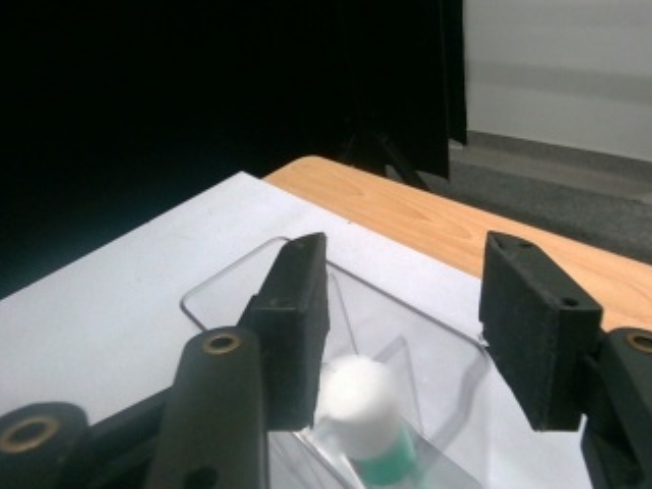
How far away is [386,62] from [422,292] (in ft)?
4.062

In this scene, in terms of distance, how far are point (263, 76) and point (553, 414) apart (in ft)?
3.767

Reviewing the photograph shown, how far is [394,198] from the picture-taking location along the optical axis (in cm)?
46.8

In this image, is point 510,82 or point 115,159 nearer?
point 115,159

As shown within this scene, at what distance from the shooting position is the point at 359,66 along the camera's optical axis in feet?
4.319

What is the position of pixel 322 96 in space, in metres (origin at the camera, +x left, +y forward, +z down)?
(0.006, 1.259, -0.419)

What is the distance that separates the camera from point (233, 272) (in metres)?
0.388

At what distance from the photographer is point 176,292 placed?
385mm

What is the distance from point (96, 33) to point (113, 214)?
1.152ft

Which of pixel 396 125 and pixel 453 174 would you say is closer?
pixel 396 125

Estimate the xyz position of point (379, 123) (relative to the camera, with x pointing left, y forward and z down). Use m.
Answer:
(-0.181, 1.455, -0.401)

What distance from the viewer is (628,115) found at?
4.487 ft

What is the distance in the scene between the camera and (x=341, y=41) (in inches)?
49.01

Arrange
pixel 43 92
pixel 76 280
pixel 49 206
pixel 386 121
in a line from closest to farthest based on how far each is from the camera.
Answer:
pixel 76 280 < pixel 43 92 < pixel 49 206 < pixel 386 121

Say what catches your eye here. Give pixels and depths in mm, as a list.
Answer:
- box (241, 284): 370 mm

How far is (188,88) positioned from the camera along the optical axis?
3.274ft

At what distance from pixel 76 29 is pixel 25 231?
38.1 cm

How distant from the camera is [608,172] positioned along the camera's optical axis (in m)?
1.503
